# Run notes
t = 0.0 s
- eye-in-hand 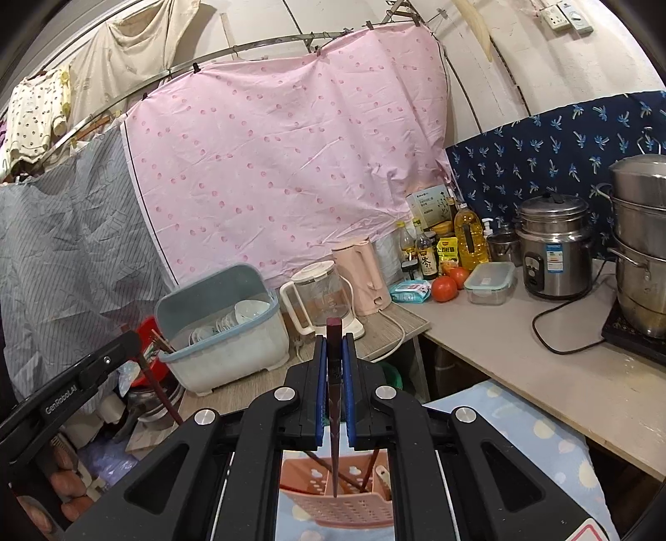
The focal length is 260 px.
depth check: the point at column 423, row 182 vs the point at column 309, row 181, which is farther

the point at column 423, row 182

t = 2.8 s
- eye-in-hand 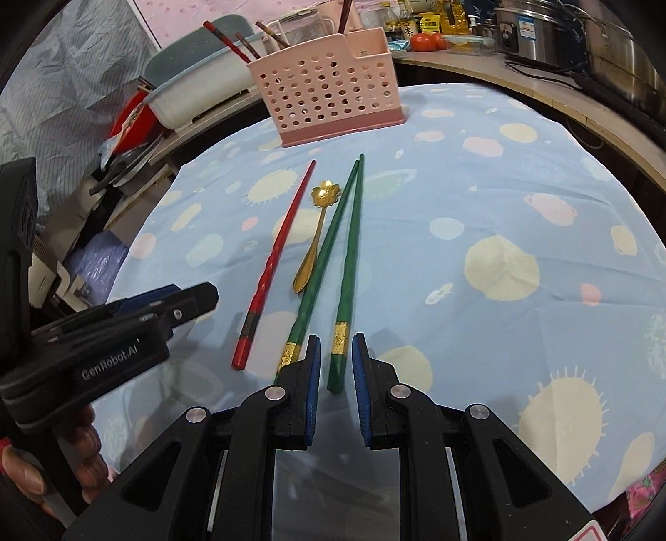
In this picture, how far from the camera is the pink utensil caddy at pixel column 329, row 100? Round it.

11 inches

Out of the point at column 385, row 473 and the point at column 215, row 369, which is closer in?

the point at column 385, row 473

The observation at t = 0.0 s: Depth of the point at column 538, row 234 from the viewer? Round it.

20 inches

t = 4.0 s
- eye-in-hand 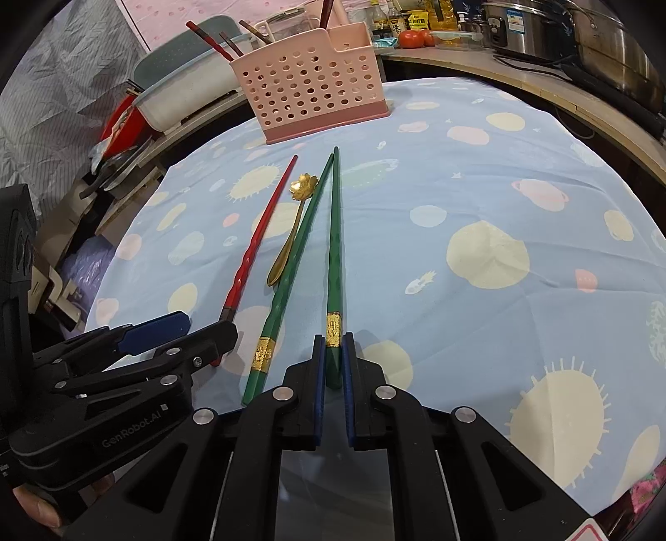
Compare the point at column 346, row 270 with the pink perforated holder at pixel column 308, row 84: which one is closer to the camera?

the point at column 346, row 270

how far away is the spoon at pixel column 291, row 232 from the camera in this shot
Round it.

8 inches

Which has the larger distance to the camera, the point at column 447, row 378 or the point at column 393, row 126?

the point at column 393, row 126

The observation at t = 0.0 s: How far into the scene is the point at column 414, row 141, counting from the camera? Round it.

38 inches

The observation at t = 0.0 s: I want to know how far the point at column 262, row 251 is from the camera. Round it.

36 inches

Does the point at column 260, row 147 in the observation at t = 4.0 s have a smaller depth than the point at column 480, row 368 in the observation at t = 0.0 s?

yes

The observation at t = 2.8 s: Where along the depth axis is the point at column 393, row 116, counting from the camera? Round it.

12 inches

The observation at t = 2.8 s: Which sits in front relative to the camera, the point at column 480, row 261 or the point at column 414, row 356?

the point at column 414, row 356

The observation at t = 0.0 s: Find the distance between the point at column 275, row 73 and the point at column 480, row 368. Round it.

48 inches

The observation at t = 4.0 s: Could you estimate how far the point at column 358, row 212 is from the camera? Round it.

7 inches

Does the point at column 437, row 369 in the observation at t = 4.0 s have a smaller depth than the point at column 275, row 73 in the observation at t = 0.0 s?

yes

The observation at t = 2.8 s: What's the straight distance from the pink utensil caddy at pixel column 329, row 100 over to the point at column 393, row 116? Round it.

4 inches

